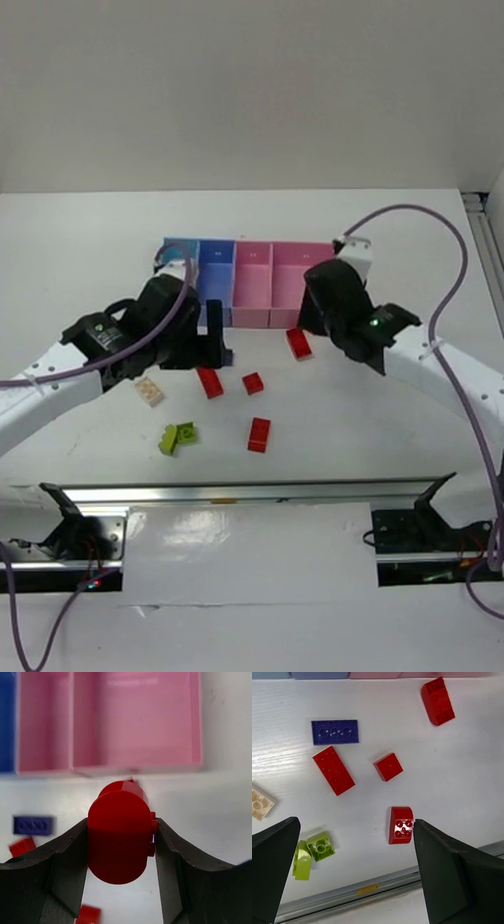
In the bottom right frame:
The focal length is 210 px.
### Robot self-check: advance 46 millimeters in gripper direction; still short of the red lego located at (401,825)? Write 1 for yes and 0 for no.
1

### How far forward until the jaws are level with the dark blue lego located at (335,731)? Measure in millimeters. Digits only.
172

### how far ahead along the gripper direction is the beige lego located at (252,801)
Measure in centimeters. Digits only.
8.4

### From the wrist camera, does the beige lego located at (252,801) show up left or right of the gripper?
left

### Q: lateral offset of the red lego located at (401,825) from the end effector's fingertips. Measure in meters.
right by 0.067

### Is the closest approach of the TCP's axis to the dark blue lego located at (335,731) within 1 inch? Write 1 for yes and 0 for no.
0

